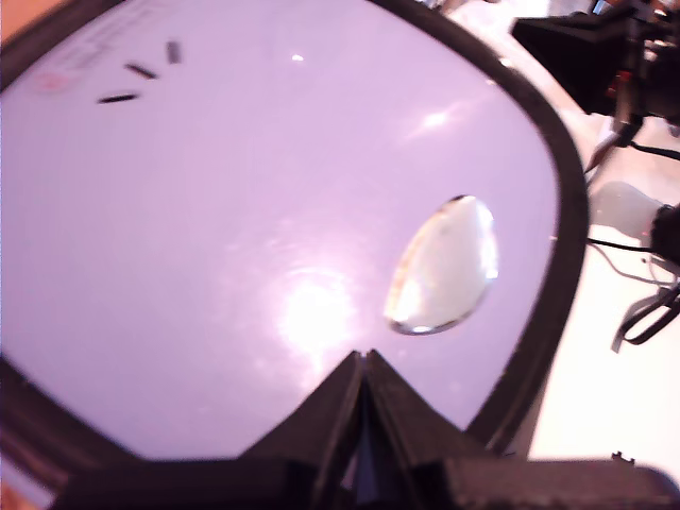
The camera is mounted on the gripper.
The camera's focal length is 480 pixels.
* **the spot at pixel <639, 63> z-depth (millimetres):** 333
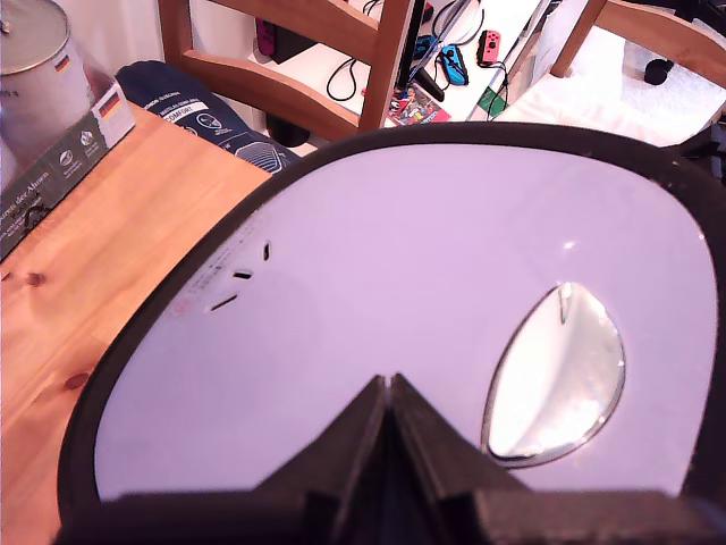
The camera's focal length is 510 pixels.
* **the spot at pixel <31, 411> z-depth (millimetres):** 371
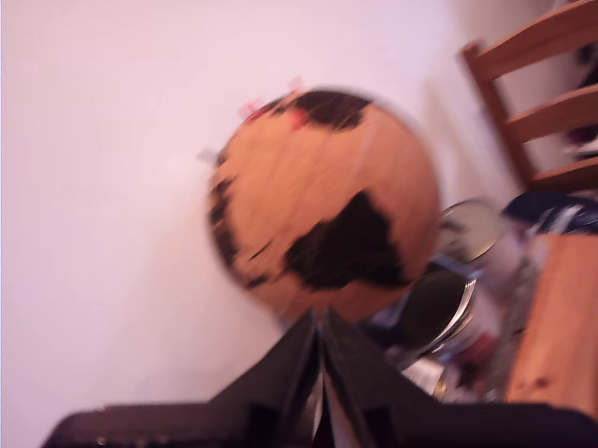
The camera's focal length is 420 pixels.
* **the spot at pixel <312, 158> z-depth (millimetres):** 330
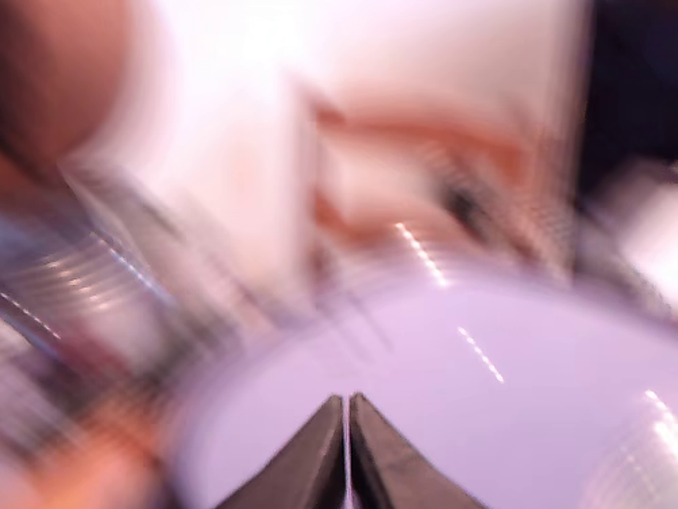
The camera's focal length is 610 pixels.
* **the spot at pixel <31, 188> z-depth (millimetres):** 401
